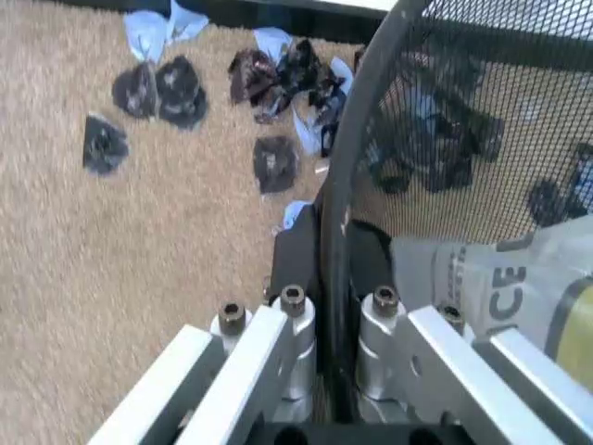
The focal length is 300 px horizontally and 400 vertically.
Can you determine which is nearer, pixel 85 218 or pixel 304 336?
pixel 304 336

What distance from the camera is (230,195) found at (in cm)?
39.8

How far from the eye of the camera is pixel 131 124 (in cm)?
39.2

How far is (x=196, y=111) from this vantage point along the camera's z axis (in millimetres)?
406

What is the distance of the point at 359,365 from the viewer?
9.2cm

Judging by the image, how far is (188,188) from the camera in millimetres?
392

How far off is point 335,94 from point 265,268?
0.667 ft

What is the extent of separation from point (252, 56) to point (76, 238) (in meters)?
0.288

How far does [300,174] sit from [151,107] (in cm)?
21.0

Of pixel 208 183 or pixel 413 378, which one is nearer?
pixel 413 378

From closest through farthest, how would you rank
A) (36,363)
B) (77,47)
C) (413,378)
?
1. (413,378)
2. (36,363)
3. (77,47)

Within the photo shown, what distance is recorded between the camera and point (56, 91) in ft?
1.262

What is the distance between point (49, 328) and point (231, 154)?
265mm

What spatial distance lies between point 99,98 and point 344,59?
338 mm

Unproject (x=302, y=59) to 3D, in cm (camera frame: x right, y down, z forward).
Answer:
(1.4, -17.4, 42.6)

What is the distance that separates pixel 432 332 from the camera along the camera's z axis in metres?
0.070

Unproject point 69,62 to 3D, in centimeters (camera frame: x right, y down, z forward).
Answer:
(-29.4, -15.7, 39.1)

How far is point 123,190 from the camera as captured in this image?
0.380 metres

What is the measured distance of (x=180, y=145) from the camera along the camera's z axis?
398 mm

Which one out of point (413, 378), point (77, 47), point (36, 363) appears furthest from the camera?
point (77, 47)

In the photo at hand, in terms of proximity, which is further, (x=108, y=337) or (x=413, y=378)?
(x=108, y=337)

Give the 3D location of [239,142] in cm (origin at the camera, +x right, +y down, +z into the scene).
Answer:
(-7.3, -8.2, 40.9)

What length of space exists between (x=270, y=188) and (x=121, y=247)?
194 mm
